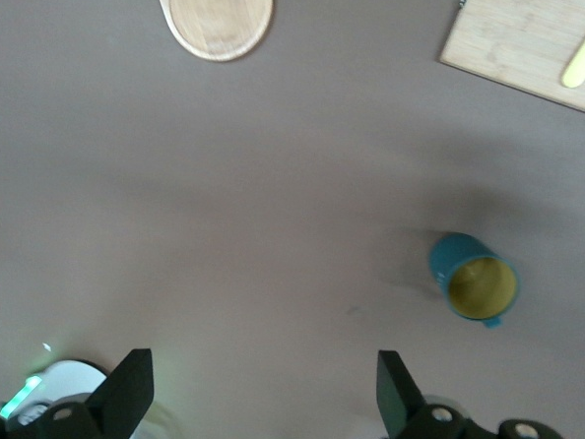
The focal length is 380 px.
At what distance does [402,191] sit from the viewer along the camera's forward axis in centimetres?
51.1

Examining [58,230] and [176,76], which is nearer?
[176,76]

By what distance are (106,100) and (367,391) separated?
1.895 ft

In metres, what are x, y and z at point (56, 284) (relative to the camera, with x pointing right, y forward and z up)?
(-0.385, 0.612, -0.107)

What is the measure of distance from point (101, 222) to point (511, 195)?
0.580 metres

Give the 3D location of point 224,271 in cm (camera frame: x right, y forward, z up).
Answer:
(-10.3, 57.0, -7.8)

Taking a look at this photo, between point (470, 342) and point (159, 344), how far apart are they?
48.4 cm

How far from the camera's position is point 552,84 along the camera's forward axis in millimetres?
444

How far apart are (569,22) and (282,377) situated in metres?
0.599

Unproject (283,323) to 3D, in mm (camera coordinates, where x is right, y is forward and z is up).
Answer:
(-14, 581, -159)

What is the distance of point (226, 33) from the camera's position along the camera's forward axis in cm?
47.5

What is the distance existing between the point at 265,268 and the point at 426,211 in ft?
0.787

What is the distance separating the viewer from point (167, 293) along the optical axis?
592mm

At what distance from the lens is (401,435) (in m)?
0.094

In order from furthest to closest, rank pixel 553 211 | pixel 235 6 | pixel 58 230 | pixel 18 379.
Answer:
pixel 18 379 → pixel 58 230 → pixel 553 211 → pixel 235 6

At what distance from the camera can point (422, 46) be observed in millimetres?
464

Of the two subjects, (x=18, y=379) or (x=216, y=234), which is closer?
(x=216, y=234)

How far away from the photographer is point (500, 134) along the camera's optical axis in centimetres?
47.9

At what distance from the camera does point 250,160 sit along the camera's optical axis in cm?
52.2

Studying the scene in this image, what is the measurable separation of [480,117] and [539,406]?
440 mm

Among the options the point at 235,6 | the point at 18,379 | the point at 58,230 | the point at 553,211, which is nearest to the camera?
the point at 235,6

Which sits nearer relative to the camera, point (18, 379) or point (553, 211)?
point (553, 211)

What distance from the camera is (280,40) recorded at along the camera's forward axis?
48.0cm
